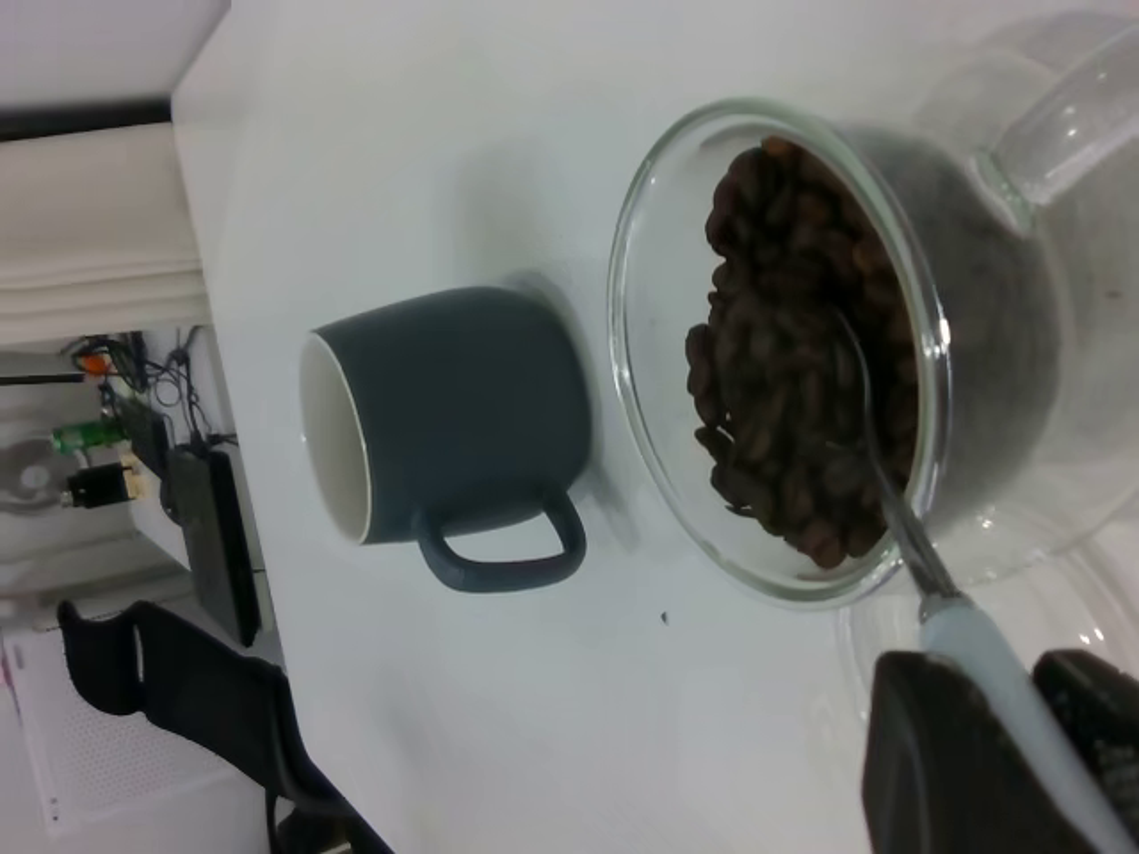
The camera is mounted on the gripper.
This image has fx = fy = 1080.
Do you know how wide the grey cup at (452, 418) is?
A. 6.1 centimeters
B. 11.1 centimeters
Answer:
B
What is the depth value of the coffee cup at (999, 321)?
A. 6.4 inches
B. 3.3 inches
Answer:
A
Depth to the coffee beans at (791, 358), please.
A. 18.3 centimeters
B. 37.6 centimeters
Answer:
A
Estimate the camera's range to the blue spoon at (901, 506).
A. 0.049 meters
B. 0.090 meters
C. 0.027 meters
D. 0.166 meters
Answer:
D
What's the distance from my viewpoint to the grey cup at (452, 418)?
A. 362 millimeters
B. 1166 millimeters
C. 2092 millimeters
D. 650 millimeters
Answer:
A
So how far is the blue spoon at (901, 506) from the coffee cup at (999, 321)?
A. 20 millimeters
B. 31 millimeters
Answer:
B
